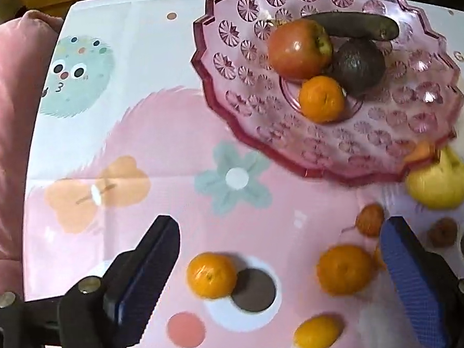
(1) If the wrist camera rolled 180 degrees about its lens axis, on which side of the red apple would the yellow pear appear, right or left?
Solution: left
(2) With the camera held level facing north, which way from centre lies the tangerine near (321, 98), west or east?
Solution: east
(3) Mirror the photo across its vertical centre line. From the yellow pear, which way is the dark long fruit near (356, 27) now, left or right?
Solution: right
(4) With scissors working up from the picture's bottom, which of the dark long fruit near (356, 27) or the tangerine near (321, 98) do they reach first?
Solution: the tangerine
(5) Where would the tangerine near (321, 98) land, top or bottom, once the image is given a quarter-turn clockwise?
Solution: bottom
